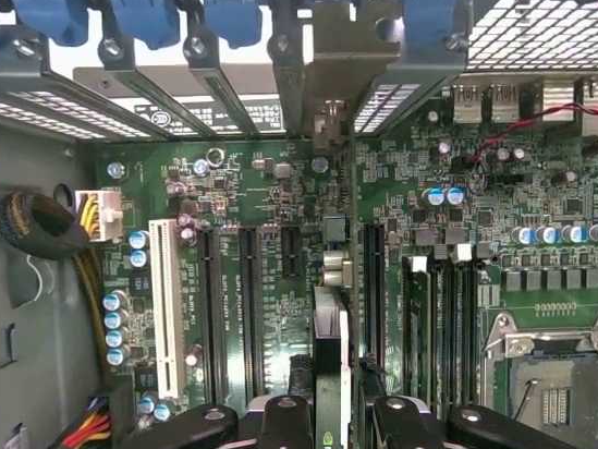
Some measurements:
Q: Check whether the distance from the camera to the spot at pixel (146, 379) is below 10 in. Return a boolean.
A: true
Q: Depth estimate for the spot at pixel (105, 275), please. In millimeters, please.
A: Approximately 216 mm.
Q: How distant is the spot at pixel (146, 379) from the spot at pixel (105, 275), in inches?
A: Roughly 2.2 in.
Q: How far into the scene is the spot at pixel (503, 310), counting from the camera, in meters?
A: 0.215 m or so.
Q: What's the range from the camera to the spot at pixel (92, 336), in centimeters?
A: 21.6 cm or so.
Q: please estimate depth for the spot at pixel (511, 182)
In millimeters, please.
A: Around 203 mm.
